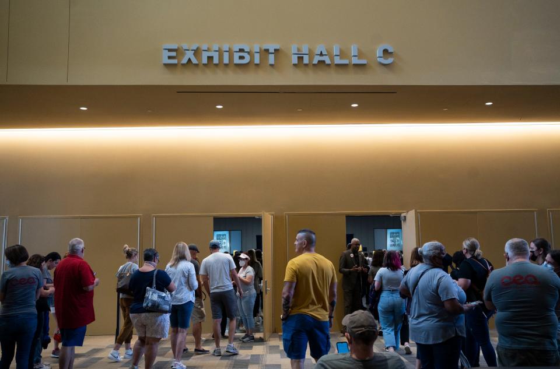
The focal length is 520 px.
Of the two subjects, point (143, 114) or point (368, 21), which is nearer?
point (368, 21)

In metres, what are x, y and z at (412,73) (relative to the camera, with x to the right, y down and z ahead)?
(1.91, -1.60, 7.51)

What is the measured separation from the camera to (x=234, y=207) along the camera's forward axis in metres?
10.0

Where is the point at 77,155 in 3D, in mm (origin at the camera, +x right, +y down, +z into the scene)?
(-3912, -564, 10094)

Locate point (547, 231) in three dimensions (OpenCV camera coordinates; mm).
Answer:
(5080, 886, 9906)

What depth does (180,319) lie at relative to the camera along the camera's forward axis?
262 inches

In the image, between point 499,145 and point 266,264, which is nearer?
point 266,264

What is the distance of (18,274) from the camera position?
5.20 m

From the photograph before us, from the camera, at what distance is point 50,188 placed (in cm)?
1002

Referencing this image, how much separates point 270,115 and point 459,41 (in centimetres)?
330

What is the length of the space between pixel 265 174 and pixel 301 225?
47.6 inches

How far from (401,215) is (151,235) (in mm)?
4733

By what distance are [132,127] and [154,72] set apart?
297cm

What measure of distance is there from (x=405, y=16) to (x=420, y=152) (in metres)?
3.29

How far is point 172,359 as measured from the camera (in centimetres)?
736

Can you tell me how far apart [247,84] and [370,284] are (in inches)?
162

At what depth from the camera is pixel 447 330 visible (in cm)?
422

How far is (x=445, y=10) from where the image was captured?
7.61 metres

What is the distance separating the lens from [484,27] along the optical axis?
7.60 metres

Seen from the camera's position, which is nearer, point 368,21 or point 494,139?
point 368,21

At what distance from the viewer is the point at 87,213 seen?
32.6 ft
